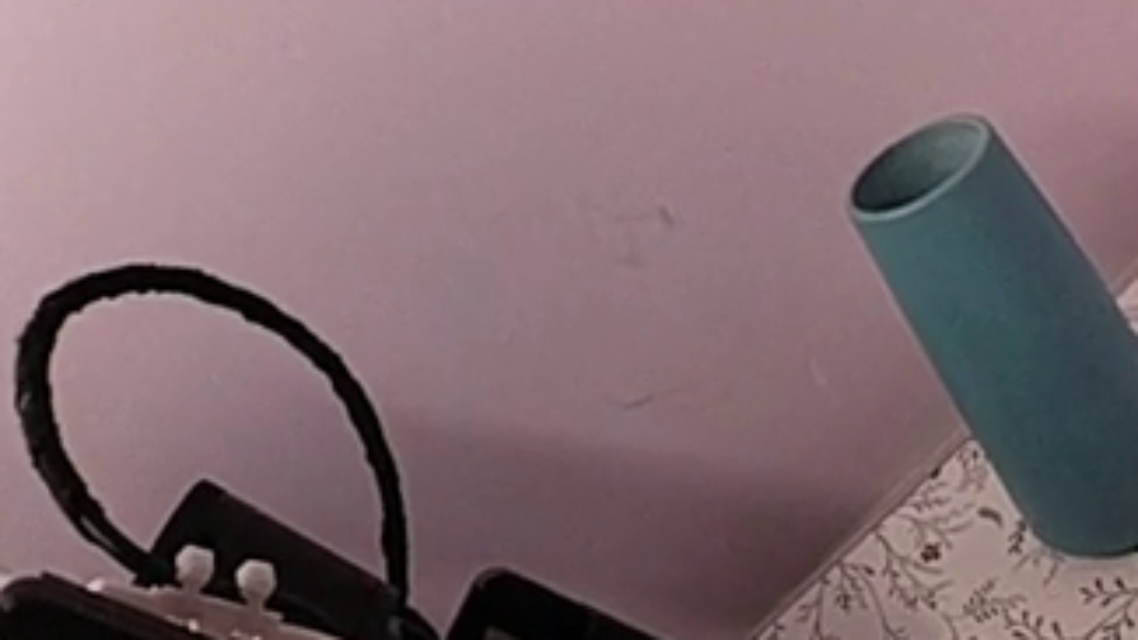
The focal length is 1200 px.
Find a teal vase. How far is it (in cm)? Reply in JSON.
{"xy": [1055, 386], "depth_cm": 50.5}
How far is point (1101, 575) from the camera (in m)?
0.566
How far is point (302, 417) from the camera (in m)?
0.621
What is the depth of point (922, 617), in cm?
62.6
